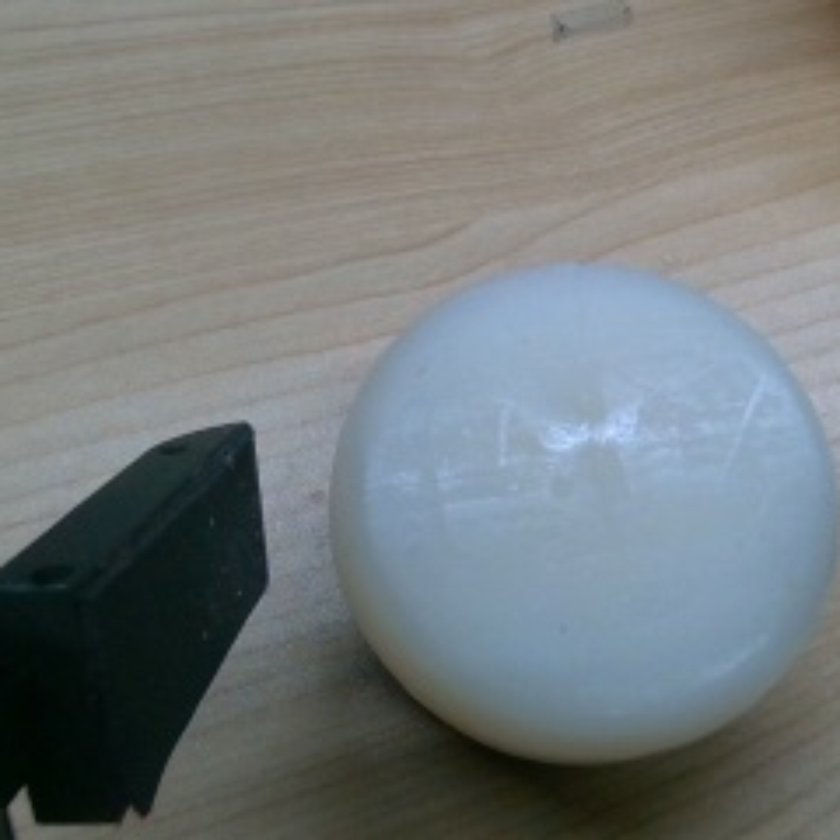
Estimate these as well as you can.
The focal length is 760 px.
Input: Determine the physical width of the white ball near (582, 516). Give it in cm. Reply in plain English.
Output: Width-wise, the white ball near (582, 516) comes in at 6.2 cm.
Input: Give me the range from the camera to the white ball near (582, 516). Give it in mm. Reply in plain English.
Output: In this image, the depth of the white ball near (582, 516) is roughly 89 mm.
